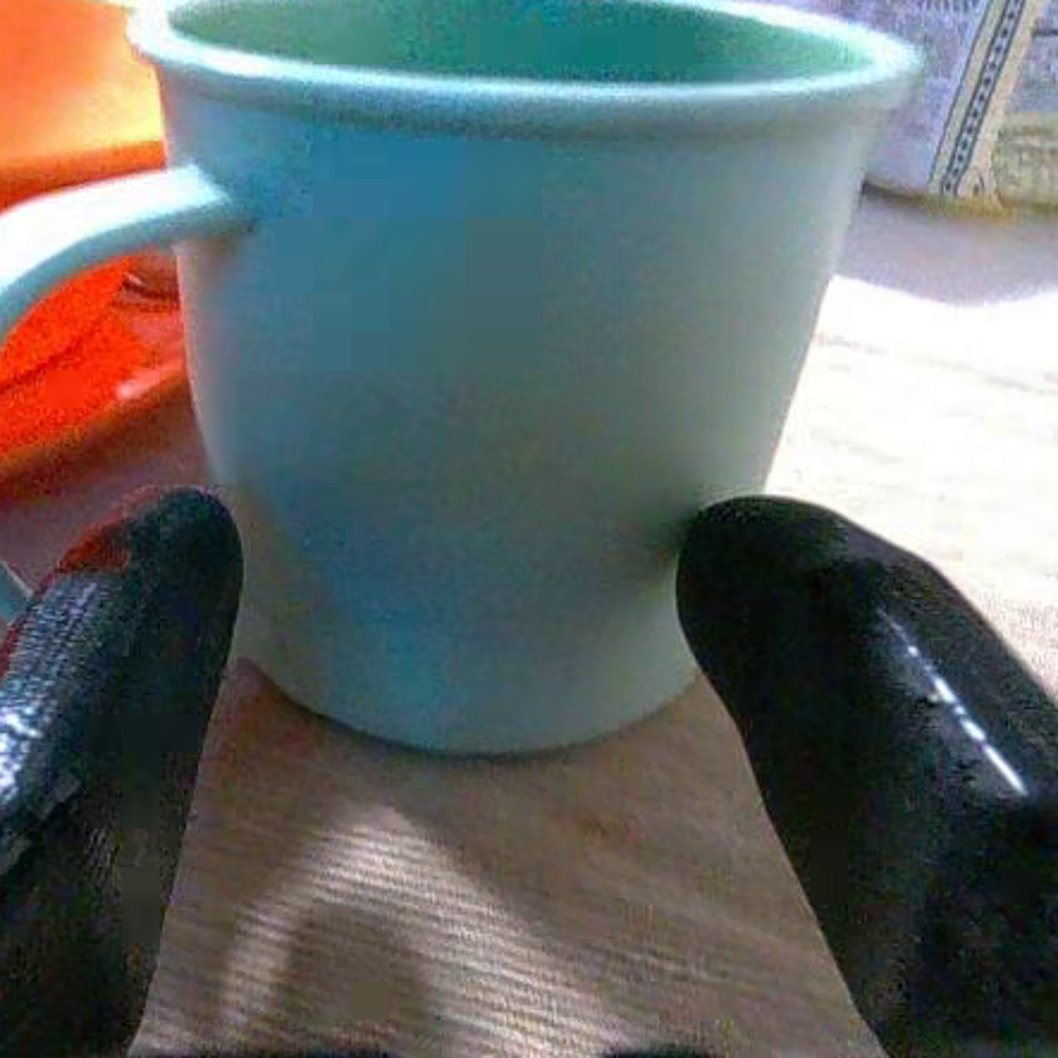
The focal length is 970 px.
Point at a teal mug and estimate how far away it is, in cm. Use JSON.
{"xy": [502, 235], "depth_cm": 8.0}
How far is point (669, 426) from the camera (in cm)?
9.4
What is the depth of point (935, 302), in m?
0.25
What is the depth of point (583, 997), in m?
0.10
